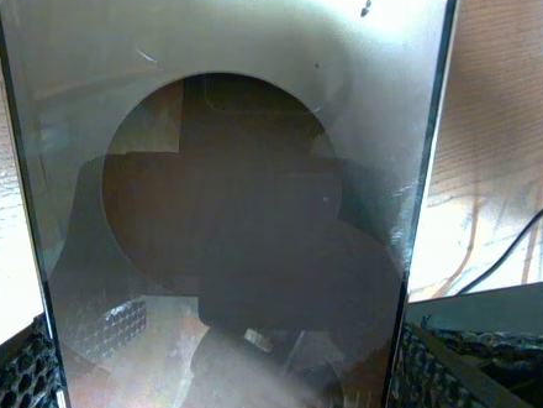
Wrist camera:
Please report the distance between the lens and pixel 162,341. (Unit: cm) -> Approx. 8.8 cm
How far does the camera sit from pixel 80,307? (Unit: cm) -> Approx. 8.0 cm
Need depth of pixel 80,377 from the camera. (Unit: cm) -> Approx. 8.6 cm
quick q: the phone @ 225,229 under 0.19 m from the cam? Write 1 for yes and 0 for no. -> 1
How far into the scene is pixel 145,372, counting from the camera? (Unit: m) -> Approx. 0.091 m
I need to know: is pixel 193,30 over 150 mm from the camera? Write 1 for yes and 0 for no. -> 0
